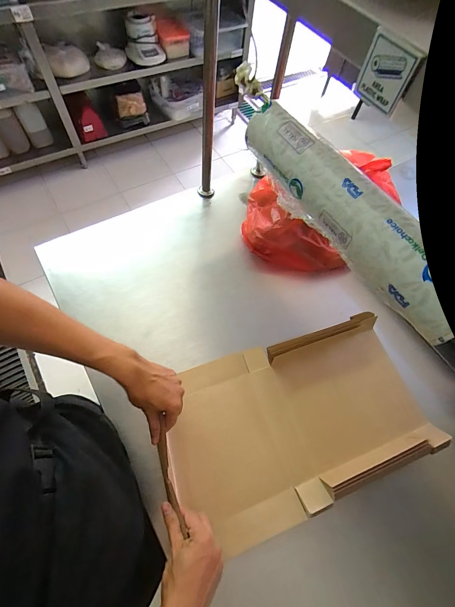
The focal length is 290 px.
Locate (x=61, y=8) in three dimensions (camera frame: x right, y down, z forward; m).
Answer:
(-0.702, -1.245, 1.207)

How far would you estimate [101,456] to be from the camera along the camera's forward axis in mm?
380

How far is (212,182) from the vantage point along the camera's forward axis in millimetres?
869

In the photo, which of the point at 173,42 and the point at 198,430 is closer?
the point at 198,430

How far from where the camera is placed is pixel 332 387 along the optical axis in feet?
1.98

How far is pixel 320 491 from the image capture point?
1.672ft

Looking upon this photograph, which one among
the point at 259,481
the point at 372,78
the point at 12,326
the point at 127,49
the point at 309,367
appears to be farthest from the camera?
the point at 127,49

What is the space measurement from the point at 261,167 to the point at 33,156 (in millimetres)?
1631

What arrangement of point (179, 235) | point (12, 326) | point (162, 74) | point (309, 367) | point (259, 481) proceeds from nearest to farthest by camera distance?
point (12, 326) < point (259, 481) < point (309, 367) < point (179, 235) < point (162, 74)

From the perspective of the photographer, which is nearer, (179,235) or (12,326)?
(12,326)

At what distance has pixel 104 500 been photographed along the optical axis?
33.8 centimetres

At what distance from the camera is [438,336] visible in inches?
12.74

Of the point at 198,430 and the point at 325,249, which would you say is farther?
the point at 325,249

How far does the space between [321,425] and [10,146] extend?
83.47 inches

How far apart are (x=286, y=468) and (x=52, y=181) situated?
2142 millimetres

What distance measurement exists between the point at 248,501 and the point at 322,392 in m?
0.25

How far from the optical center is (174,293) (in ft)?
2.24

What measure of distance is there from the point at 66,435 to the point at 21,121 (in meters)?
1.93

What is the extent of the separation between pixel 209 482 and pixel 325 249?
55.2 cm

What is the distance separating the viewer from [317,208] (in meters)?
0.40

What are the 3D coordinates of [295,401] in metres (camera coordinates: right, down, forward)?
(0.140, 0.202, 0.590)

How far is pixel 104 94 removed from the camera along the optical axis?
1.64 meters

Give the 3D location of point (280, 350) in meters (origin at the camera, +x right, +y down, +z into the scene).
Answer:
(0.110, 0.099, 0.599)
